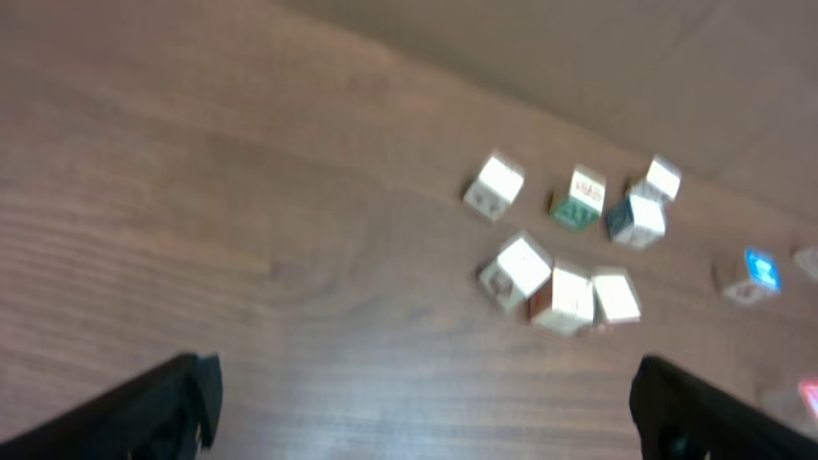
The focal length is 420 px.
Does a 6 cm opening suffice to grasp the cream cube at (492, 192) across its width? yes
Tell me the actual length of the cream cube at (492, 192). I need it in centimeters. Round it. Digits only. 4
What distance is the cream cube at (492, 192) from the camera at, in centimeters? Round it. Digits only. 30
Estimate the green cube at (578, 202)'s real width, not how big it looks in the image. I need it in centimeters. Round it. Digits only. 3
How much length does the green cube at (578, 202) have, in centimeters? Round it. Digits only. 5
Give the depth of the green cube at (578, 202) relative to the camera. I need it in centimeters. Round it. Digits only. 32
